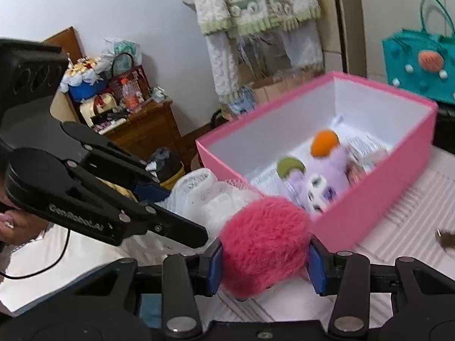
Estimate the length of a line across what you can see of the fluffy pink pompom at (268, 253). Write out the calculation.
True size ≈ 4.0 cm
Endpoints: (243, 208), (282, 279)
Size in pixels = √((282 − 243)² + (279 − 208)²) = 81 px
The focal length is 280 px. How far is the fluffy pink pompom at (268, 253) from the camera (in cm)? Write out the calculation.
Distance from the camera = focal length × true size / size in pixels = 280 × 4.0 / 81 = 13.8 cm
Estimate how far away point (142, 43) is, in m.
1.367
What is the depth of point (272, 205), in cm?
14.4
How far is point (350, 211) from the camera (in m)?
0.274
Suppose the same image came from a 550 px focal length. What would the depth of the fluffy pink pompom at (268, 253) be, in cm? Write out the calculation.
Distance from the camera = focal length × true size / size in pixels = 550 × 4.0 / 81 = 27.2 cm
